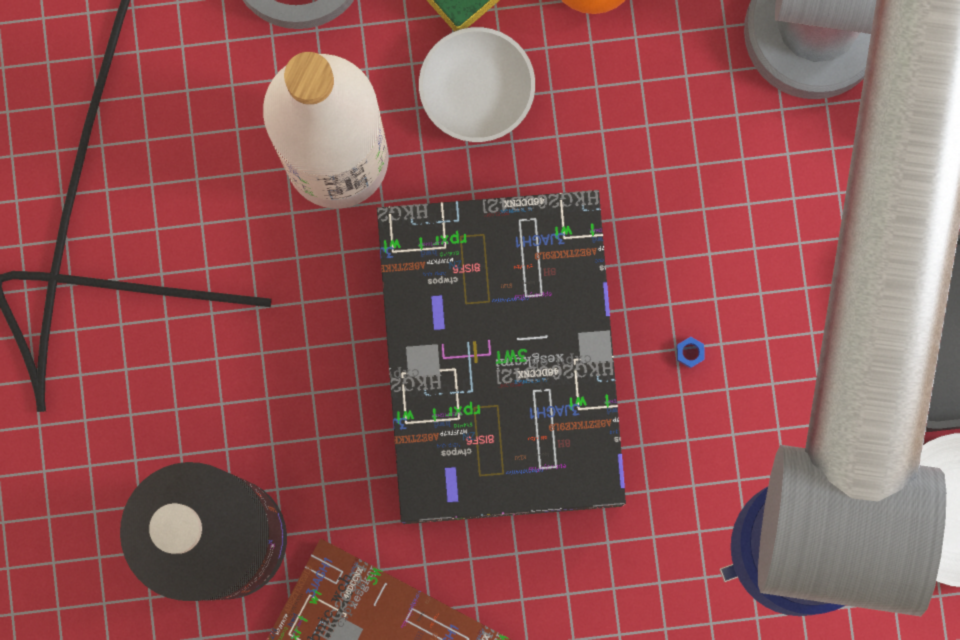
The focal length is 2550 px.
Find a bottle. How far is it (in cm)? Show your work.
Pixel: (327, 129)
Edges: (275, 148), (378, 109)
Apparent span = √((378 - 275)² + (148 - 109)²) = 110 px
Actual span ≈ 7.3 cm
Depth = focal length × actual span / apparent span = 2550 × 7.3 / 110 = 169.2 cm
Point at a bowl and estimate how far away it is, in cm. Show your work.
Pixel: (477, 84)
Edges: (419, 84), (534, 84)
Apparent span = 534 - 419 = 115 px
Actual span ≈ 8.4 cm
Depth = focal length × actual span / apparent span = 2550 × 8.4 / 115 = 186.3 cm
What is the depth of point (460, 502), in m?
1.79
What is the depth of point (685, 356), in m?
1.86
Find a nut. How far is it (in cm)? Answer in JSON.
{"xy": [696, 345], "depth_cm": 185.5}
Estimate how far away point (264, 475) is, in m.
1.85
